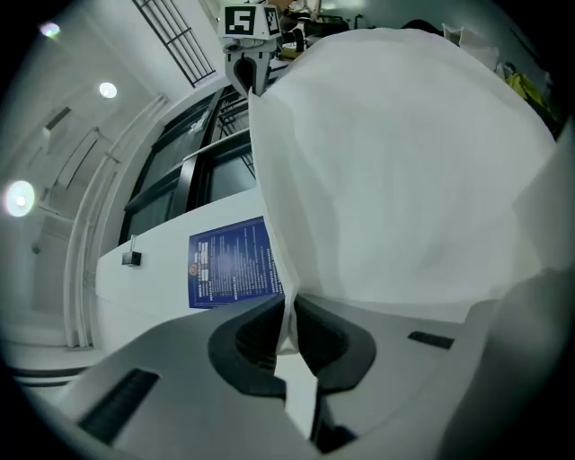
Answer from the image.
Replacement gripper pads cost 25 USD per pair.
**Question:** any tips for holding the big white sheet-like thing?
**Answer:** grip the edge firmly, keep it from slipping

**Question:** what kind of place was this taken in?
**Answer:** indoor room with white walls

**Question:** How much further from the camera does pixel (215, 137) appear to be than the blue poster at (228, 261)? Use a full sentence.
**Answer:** Pixel (215, 137) sits deeper in the scene than the blue poster at (228, 261), by 88.8 centimeters.

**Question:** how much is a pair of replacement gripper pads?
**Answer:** A pair of replacement gripper pads costs 25 USD.

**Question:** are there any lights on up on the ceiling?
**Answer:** Yes, a few round ceiling lights are on.

